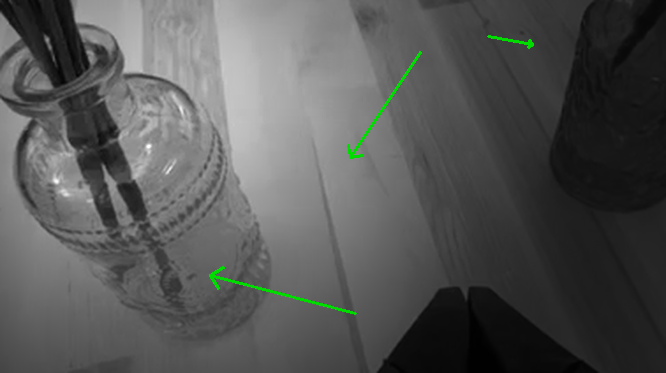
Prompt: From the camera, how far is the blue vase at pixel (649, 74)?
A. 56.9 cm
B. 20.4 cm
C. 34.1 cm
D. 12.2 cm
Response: B

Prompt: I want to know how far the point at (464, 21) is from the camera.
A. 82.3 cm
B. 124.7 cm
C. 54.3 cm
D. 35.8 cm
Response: D

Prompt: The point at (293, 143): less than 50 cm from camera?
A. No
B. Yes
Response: B

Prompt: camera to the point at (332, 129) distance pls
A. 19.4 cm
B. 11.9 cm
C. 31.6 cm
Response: C

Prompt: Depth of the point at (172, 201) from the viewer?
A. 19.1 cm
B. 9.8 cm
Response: A

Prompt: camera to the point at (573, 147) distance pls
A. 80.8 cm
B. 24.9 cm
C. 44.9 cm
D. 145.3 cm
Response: B

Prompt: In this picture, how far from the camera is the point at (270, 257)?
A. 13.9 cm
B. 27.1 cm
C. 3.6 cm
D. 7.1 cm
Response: B

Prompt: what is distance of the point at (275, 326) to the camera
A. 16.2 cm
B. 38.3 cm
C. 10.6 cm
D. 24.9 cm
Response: D

